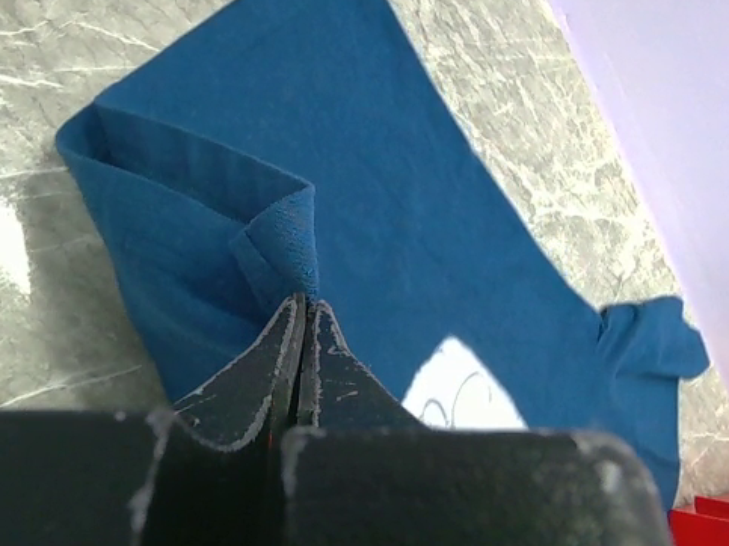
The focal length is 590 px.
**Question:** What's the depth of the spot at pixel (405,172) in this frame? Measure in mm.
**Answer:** 424

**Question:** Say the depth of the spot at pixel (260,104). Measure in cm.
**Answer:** 35.5

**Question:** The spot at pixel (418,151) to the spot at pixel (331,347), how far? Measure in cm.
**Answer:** 34.5

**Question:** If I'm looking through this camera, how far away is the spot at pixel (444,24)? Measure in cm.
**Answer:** 46.6

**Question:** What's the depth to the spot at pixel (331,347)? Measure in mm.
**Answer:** 108

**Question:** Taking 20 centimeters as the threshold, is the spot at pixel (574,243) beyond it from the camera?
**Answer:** yes

